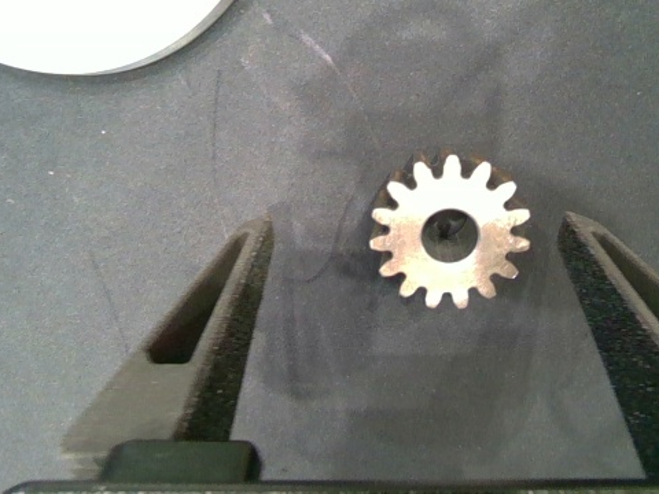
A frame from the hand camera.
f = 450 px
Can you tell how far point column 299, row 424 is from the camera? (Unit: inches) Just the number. 6.9
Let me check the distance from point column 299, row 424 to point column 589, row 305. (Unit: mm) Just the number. 118
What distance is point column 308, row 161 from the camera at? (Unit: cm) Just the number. 14.0
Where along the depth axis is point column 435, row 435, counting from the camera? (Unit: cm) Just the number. 16.6
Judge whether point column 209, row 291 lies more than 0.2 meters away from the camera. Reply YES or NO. NO
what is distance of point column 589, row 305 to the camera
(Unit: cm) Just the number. 10.0
